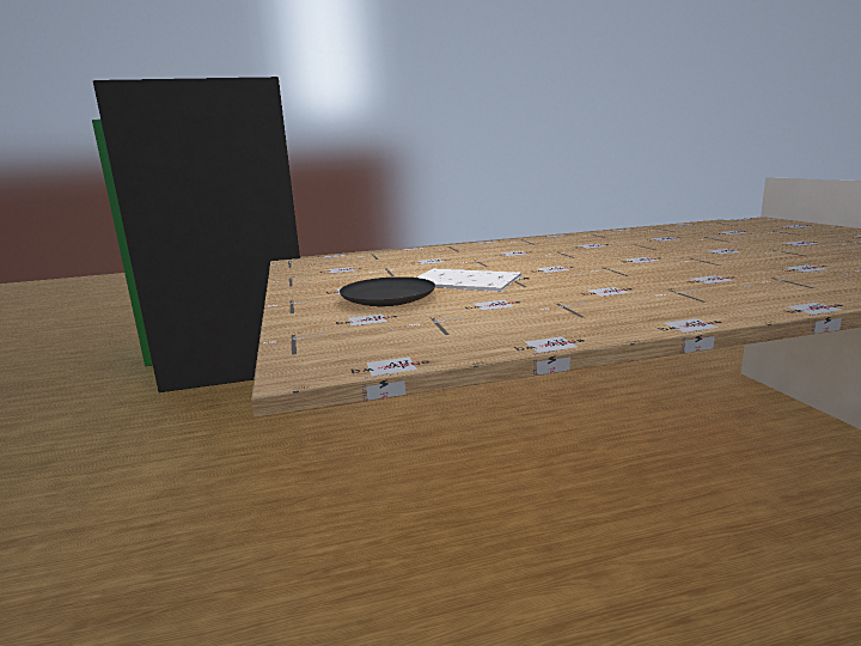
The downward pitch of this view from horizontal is 17 degrees.
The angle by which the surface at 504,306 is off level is 0 degrees.
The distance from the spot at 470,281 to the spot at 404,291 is 15 centimeters.
